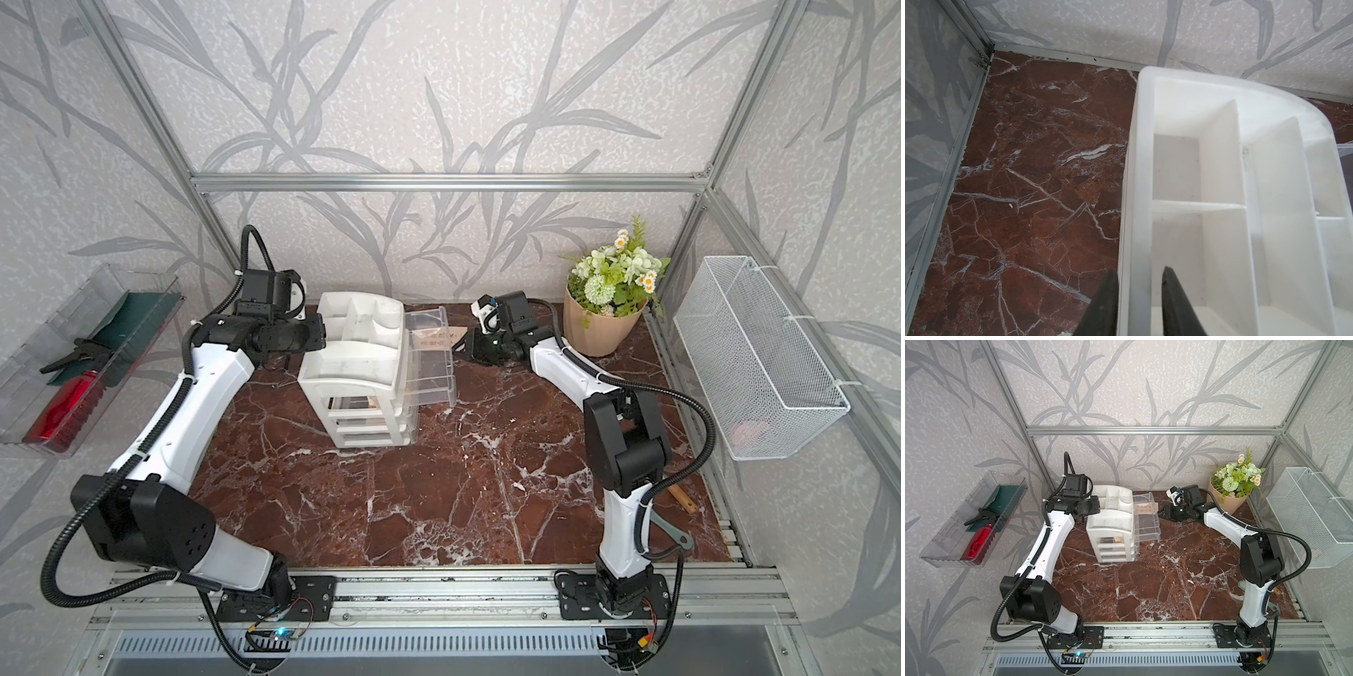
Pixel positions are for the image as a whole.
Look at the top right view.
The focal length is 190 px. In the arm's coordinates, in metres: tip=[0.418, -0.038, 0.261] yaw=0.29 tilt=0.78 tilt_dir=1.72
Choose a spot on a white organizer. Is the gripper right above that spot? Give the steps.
White organizer: at (1138, 178)
Spot straight below the gripper: (1139, 278)
Offset right in the picture ≈ -0.003 m
Offset up in the picture ≈ 0.043 m
Picture right, in the arm's axes = (cos(yaw), sin(yaw)) = (cos(0.29), sin(0.29)) = (0.958, 0.286)
Picture up, in the arm's axes = (-sin(yaw), cos(yaw)) = (-0.286, 0.958)
Move = offset right · picture right + offset up · picture up = -0.003 · (0.958, 0.286) + 0.043 · (-0.286, 0.958) = (-0.015, 0.040) m
New position = tip + move = (0.418, -0.038) + (-0.015, 0.040) = (0.403, 0.002) m
Distance to move = √((-0.015)² + 0.040²) = 0.043 m
Lined up (within 0.02 m)? 0.043 ≥ 0.02, so no
